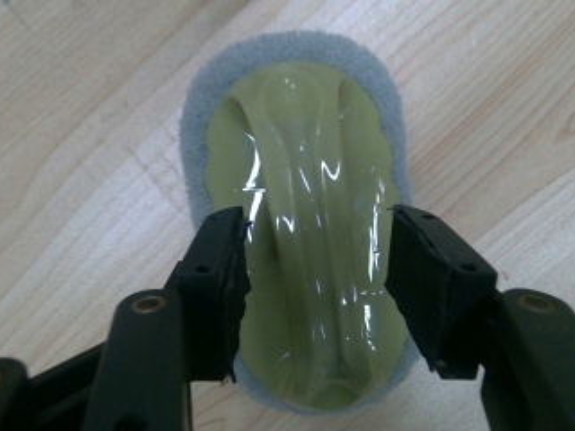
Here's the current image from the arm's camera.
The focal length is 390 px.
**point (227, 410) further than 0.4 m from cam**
no

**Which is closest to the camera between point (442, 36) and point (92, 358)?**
point (92, 358)

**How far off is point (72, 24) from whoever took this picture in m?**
roughly 0.153 m

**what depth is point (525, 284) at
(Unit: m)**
roughly 0.159 m

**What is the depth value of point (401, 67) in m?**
roughly 0.156 m

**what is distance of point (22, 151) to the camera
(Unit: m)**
roughly 0.156 m

